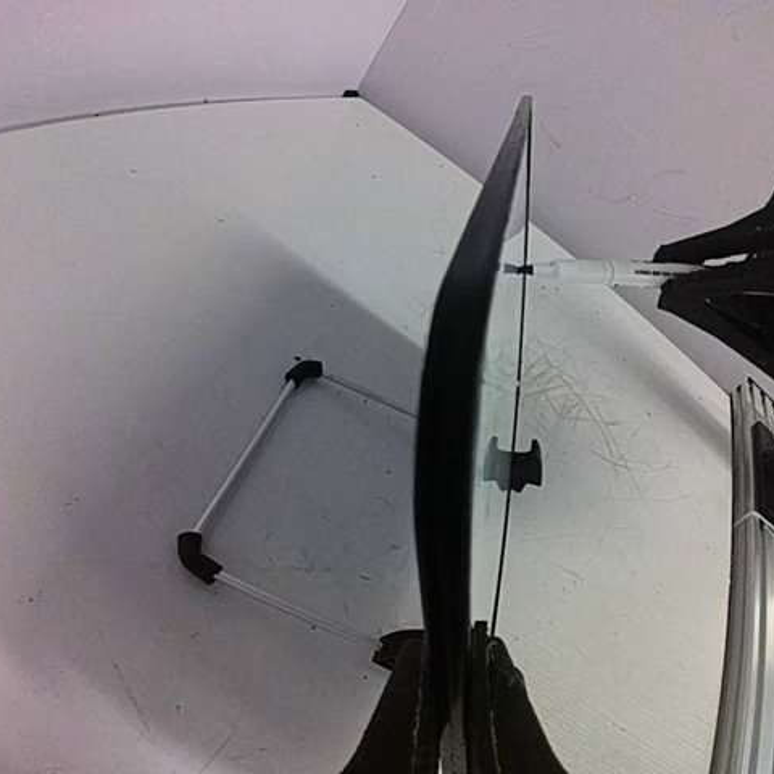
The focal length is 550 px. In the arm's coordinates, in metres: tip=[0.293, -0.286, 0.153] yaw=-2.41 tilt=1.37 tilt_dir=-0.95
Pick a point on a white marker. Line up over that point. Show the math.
White marker: at (639, 273)
Going straight down, the gripper lands at: (277, 759)
Gap right in the image ≈ 0.054 m
Gap up in the image ≈ 0.135 m
Image right, in the arm's axes = (cos(yaw), sin(yaw)) = (cos(-2.41), sin(-2.41)) = (-0.744, -0.668)
Image up, in the arm's axes = (-sin(yaw), cos(yaw)) = (0.668, -0.744)
Move = gap right × image right + gap up × image up = 0.054 × (-0.744, -0.668) + 0.135 × (0.668, -0.744) = (0.050, -0.137) m
Goal = tip + move = (0.293, -0.286) + (0.050, -0.137) = (0.343, -0.423) m
Distance to move = √(0.050² + (-0.137)²) = 0.146 m
Lined up already (within 0.02 m)? 0.146 ≥ 0.02, so no
